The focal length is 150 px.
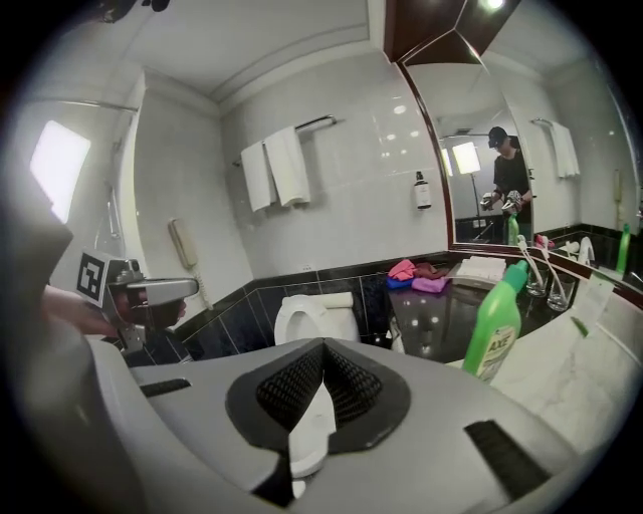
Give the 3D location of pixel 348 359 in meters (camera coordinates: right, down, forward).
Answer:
(0.015, 0.059, 0.078)

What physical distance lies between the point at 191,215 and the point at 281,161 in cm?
51.5

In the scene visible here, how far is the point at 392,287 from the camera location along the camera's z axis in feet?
2.035

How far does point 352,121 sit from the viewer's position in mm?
581

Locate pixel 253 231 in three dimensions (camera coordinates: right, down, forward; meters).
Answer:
(-0.424, -0.171, 0.870)

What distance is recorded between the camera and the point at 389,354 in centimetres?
8.1

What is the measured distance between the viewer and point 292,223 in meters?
0.795

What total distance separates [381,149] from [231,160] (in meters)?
0.886

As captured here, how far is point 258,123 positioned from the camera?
0.678 m

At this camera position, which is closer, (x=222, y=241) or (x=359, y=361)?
(x=359, y=361)

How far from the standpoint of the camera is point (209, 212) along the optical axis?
27.34 inches

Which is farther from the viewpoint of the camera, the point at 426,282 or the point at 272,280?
the point at 272,280

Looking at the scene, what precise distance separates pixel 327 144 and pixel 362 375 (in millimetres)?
854

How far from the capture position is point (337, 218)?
0.732 meters

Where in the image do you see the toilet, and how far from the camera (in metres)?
(311, 315), 0.636 metres

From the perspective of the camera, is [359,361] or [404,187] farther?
[404,187]

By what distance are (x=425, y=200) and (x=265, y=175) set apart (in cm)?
75.2

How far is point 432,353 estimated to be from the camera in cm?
27.5
